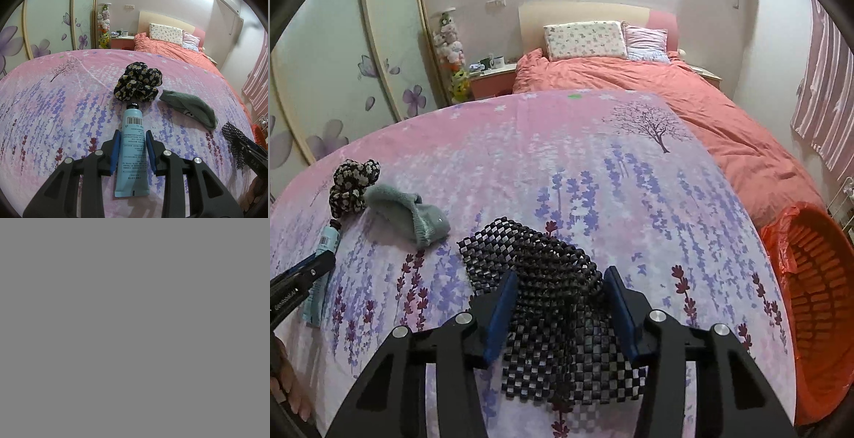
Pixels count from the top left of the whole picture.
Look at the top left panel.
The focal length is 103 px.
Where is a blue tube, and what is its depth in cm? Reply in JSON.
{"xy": [132, 151], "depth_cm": 9.7}
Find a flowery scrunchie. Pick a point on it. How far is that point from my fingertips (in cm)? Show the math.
Where the fingertips would meet: pixel (133, 136), depth ≈ 13.1 cm
Flowery scrunchie: pixel (139, 82), depth ≈ 14.1 cm
Ahead = object depth - fingertip depth = 14.1 - 13.1 = 1.0 cm
Right of the fingertips ≈ 0.8 cm
Down from the fingertips ≈ -7.3 cm
Distance = sqrt(ahead^2 + right^2 + down^2) = sqrt(1.0^2 + 0.8^2 + (-7.3)^2) = 7.4 cm
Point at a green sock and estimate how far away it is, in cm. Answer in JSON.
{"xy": [189, 107], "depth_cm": 14.5}
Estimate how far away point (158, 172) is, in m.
0.063
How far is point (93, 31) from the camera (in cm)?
149.3
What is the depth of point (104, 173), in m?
0.062
